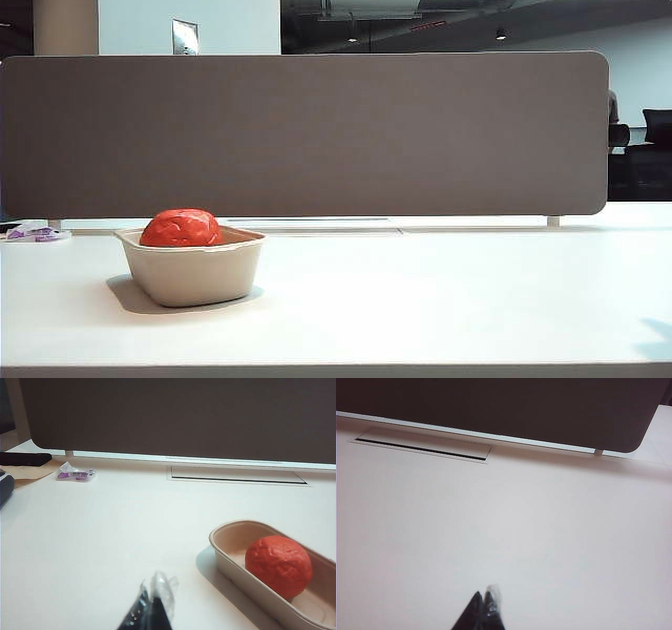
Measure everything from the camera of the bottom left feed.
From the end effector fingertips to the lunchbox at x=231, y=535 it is 11.2in.
